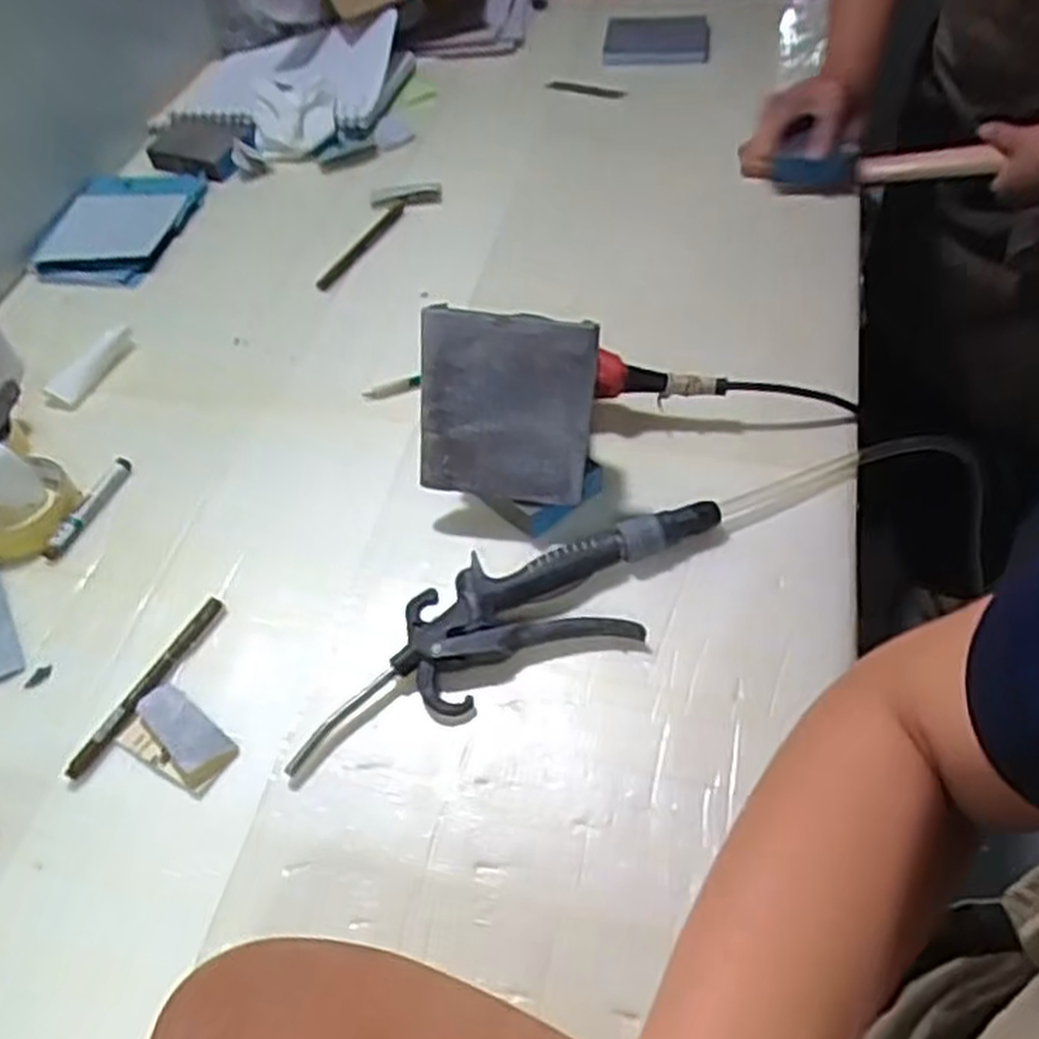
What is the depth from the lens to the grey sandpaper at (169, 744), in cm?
55.1
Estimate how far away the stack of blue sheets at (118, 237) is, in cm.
92.1
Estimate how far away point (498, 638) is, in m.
0.560
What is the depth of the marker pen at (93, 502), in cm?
67.8
